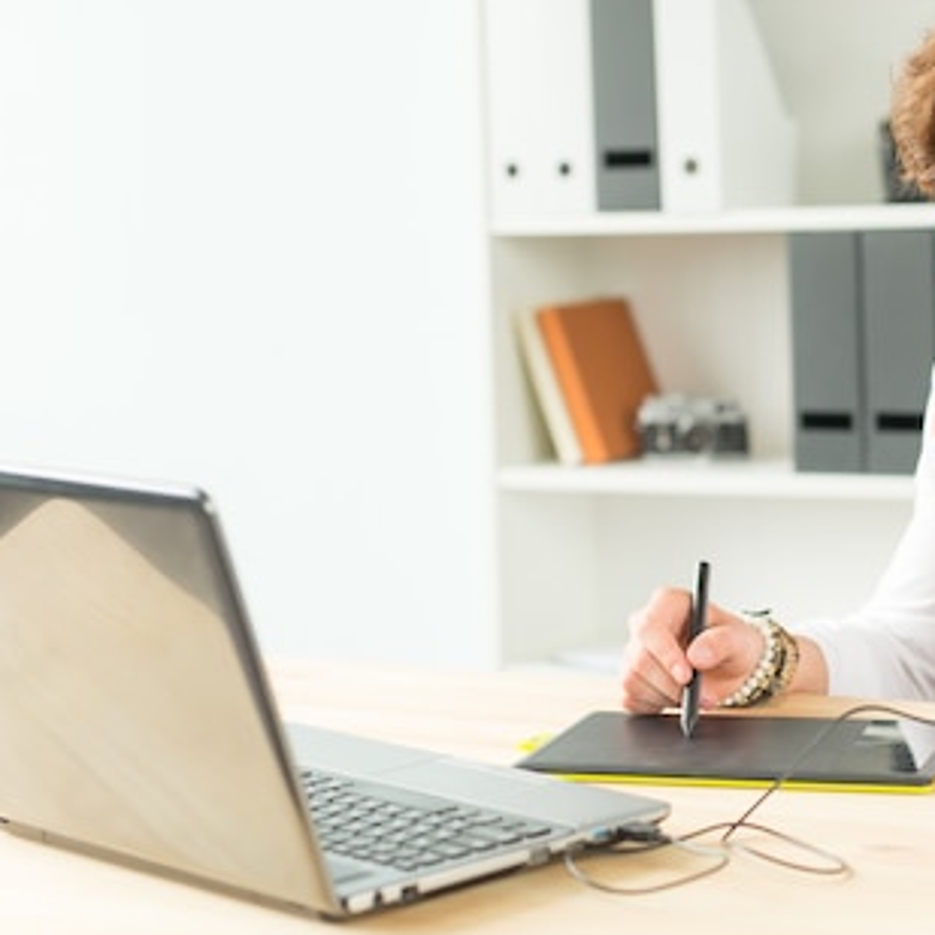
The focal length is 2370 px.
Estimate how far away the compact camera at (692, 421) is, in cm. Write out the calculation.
Edge pixels: (636, 424), (748, 427)
True size ≈ 15.5 cm
Apparent size = sqrt((748 - 636)^2 + (427 - 424)^2) = 112 px
Depth = focal length * true size / apparent size = 2370 * 15.5 / 112 = 328.0 cm
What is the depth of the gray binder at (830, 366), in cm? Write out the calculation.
Edge pixels: (823, 232), (828, 473)
True size ≈ 30.8 cm
Apparent size = sqrt((828 - 823)^2 + (473 - 232)^2) = 241 px
Depth = focal length * true size / apparent size = 2370 * 30.8 / 241 = 302.9 cm
